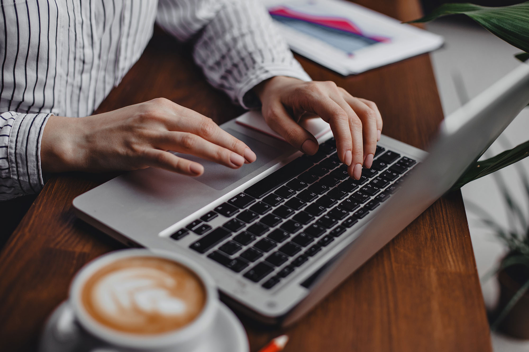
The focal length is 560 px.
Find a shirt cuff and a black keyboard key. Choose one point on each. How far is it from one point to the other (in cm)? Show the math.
Shirt cuff: pixel (27, 151), depth ≈ 56.4 cm
Black keyboard key: pixel (278, 177), depth ≈ 58.8 cm
Offset across the image ≈ 25.3 cm
Depth offset = 58.8 - 56.4 = 2.4 cm
Total distance = √(offset across the image² + depth offset²) = √(25.3² + 2.4²) = 25.4 cm
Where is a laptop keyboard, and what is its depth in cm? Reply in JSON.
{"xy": [295, 214], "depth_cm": 53.2}
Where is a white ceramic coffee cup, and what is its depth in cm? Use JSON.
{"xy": [150, 341], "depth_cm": 35.4}
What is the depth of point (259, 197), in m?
0.55
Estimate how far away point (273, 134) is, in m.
0.68
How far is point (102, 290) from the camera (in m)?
0.38
